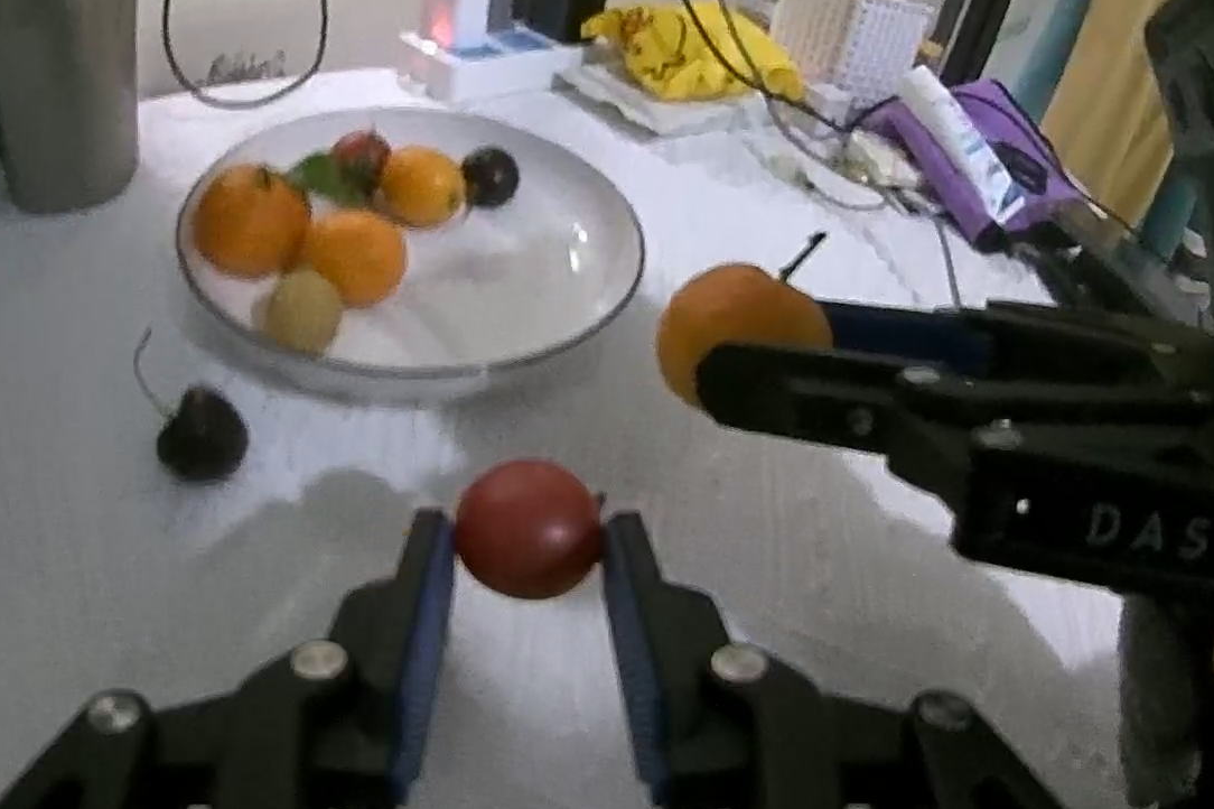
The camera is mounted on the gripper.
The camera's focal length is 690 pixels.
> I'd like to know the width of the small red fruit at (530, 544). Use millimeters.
26 mm
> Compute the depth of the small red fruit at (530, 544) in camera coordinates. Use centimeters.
11.5 cm
